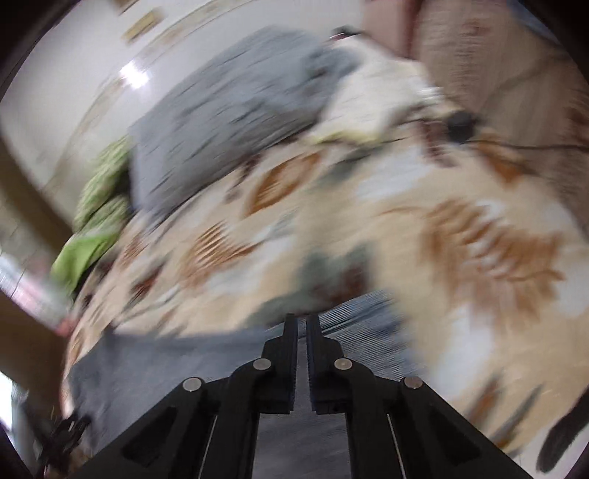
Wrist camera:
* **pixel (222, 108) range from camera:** 38.2 cm.
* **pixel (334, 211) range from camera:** 25.7 cm.
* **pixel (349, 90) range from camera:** 31.1 cm.
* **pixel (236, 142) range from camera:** 41.3 cm.
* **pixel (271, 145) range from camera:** 44.7 cm.
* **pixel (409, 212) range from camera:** 20.4 cm.
